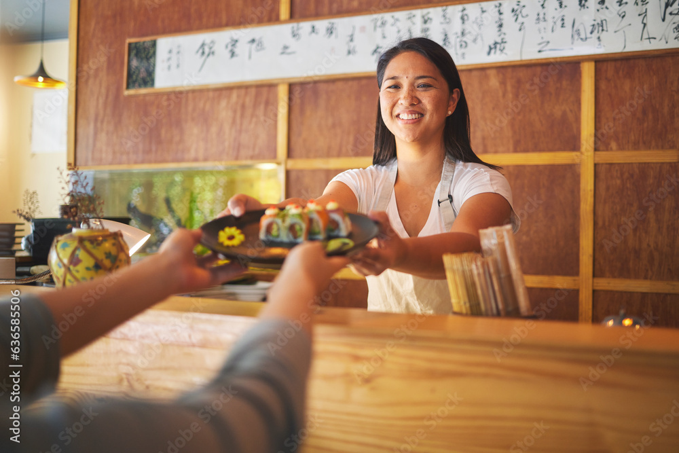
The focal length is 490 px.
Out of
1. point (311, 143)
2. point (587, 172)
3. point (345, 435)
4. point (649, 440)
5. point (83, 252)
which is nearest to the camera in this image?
point (649, 440)

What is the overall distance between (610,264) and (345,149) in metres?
1.64

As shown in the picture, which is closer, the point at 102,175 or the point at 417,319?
the point at 417,319

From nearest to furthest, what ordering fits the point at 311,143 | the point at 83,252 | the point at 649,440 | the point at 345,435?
the point at 649,440, the point at 345,435, the point at 83,252, the point at 311,143

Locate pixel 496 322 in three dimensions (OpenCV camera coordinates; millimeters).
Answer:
(270, 166, 845)

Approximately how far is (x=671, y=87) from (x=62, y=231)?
9.99 feet

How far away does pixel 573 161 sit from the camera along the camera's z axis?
265 centimetres

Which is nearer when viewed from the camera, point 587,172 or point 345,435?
point 345,435

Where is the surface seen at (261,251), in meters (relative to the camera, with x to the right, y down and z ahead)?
(-0.16, 0.05, 0.98)

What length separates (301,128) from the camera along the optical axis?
3.18 meters

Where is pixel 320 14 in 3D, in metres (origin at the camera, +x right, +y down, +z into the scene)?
(-0.12, -1.36, 3.13)

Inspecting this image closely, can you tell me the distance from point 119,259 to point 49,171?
565 centimetres

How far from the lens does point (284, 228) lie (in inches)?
41.0

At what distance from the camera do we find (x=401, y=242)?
1.07 metres

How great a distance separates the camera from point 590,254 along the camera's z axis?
262 centimetres

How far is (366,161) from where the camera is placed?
3.02m

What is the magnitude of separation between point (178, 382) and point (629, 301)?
249 centimetres

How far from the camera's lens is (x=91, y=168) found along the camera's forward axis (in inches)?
146

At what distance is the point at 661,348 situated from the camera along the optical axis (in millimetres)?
683

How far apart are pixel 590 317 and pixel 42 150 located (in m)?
6.07

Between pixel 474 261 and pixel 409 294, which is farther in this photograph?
pixel 409 294

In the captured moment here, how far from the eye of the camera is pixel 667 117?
2521 millimetres

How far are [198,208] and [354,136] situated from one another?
1.23 meters
